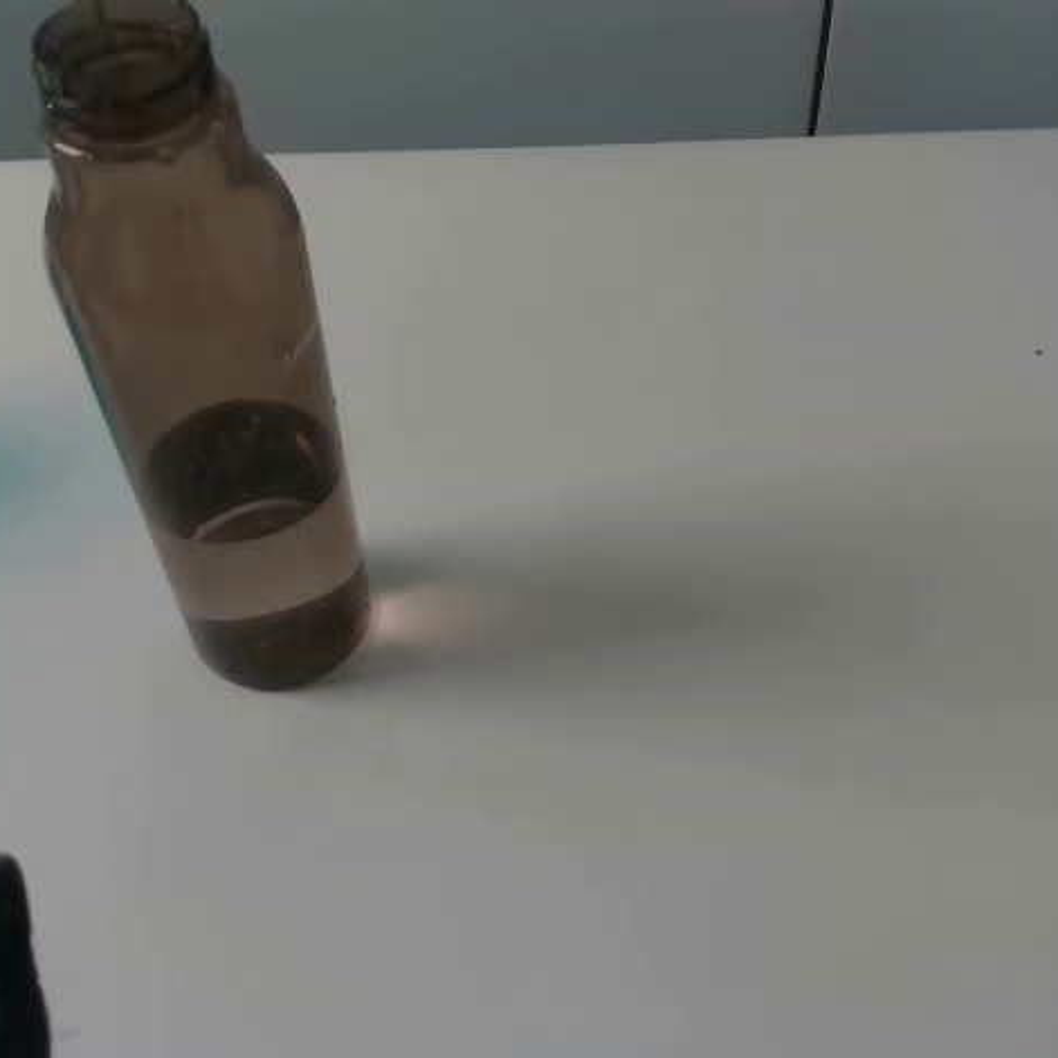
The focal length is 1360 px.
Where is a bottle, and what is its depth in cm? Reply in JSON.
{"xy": [239, 499], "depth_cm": 37.3}
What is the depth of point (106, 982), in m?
0.384
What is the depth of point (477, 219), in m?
0.611
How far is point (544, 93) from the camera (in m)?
0.747
